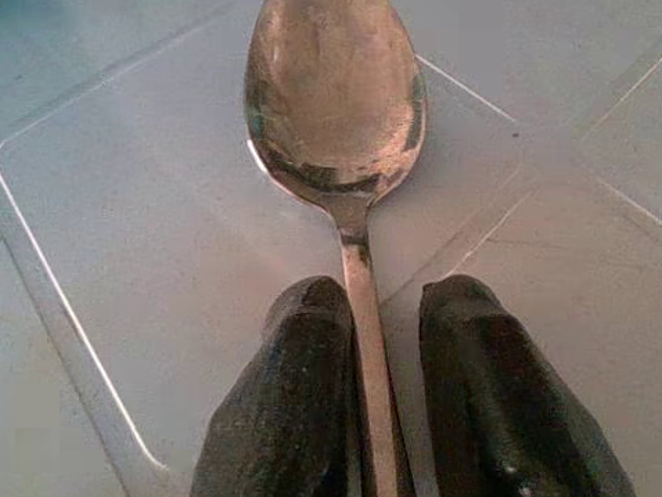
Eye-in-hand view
Prompt: What depth would a depth sensor at the camera report for point 223,470? No need to be exact.
Response: 59 mm

Prompt: What's the length of the vector from the polished metal spoon at 340,80 to point 21,490? No need to be exact.
Response: 100 mm

Prompt: What depth does the camera see point 4,104 at? No need to be exact.
Response: 153 mm

Prompt: how about point 21,490, is it farther than 200 mm from the camera
Write 1 for yes and 0 for no.
Response: 0

Prompt: At what distance from the camera does point 446,493 appear? No need to be exact.
Response: 72 mm

Prompt: Depth reading at the polished metal spoon at 340,80? No need to be exact.
Response: 124 mm

Prompt: So how far away from us is point 240,3 in this picture? No need to be exact.
Response: 176 mm

Prompt: Can you tell how far point 352,428 is from the camera? No need to be exact.
Response: 88 mm

